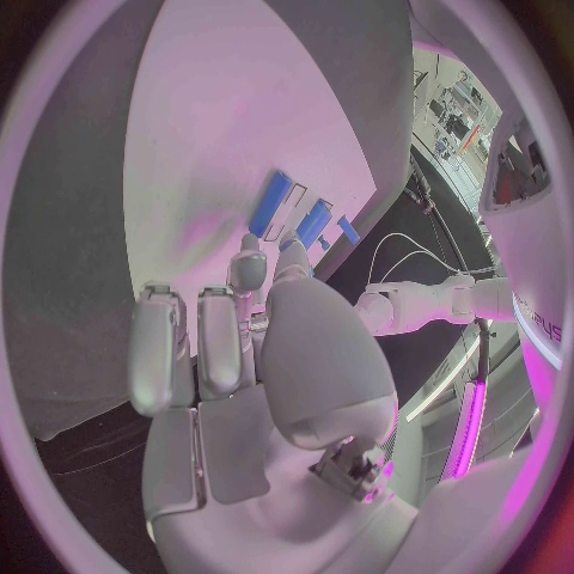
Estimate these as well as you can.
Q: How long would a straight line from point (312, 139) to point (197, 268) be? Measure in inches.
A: about 5.2 inches
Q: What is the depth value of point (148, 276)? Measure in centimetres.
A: about 9.8 centimetres
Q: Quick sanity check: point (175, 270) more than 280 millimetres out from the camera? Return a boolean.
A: false
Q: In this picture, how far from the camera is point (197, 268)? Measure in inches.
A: about 5.2 inches
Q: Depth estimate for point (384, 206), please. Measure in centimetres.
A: about 46.6 centimetres
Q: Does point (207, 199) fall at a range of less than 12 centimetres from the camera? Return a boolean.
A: true
